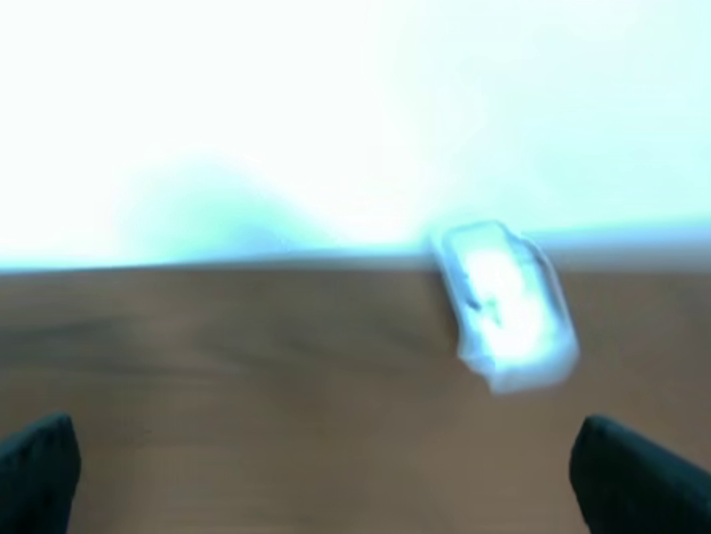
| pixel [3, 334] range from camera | 20 in |
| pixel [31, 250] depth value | 21 in |
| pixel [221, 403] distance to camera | 19 in |
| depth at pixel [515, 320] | 20 in |
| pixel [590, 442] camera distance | 4 in |
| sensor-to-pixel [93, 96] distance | 16 in |
